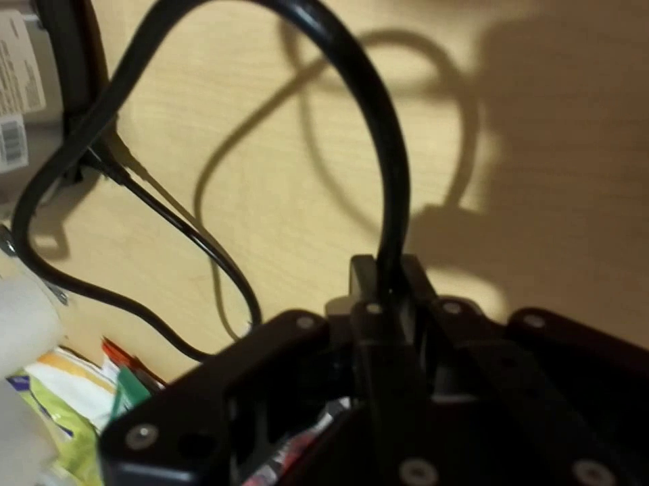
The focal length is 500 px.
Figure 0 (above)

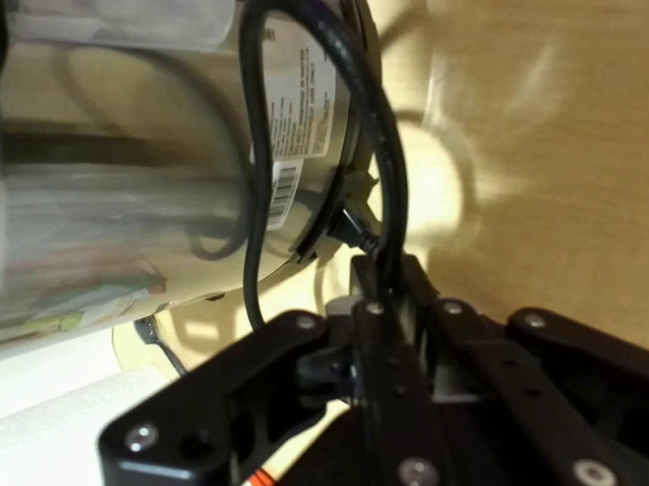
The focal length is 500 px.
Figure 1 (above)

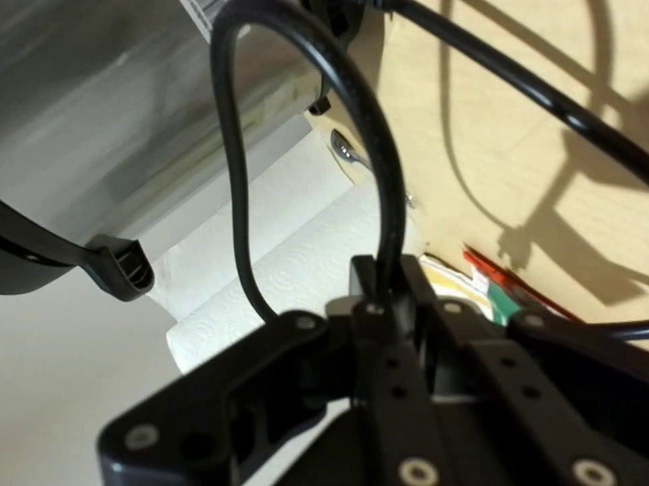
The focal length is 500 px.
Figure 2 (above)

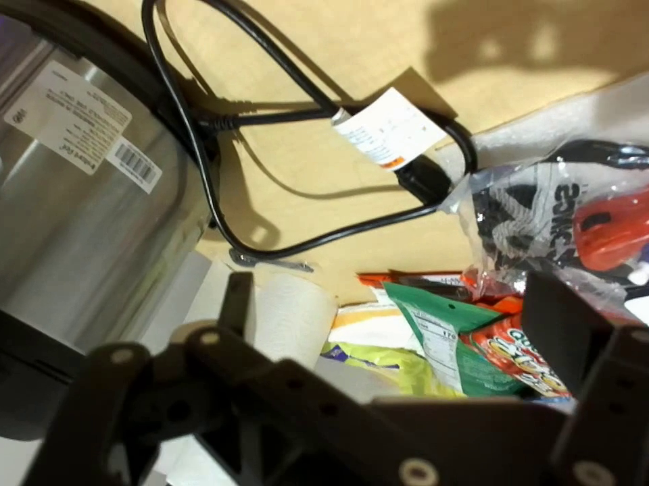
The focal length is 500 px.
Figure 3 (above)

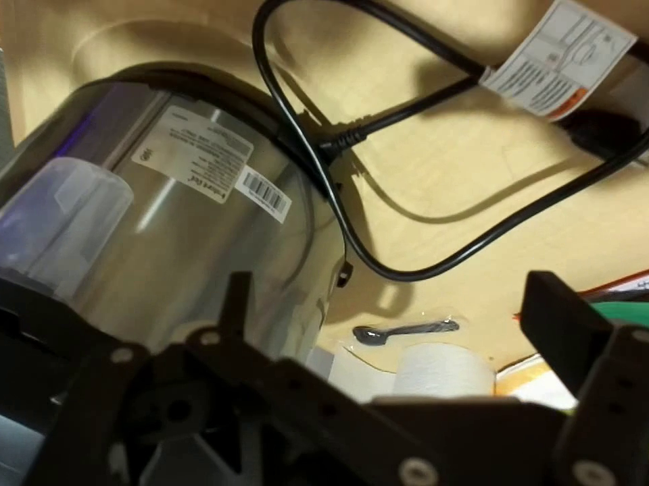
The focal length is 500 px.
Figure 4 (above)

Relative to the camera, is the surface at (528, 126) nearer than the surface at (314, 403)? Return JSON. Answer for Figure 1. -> {"value": false}
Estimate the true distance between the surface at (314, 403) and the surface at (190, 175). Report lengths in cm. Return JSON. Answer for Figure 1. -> {"value_cm": 11.2}
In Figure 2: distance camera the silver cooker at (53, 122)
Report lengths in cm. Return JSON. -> {"value_cm": 20.9}
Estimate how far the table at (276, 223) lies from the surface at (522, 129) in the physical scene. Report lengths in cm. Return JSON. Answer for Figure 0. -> {"value_cm": 16.6}
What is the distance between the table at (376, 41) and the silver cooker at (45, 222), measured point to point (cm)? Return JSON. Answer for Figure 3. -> {"value_cm": 22.7}
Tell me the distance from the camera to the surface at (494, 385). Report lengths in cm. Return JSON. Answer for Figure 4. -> {"value_cm": 55.8}
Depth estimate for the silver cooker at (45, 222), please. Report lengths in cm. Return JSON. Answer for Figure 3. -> {"value_cm": 30.0}
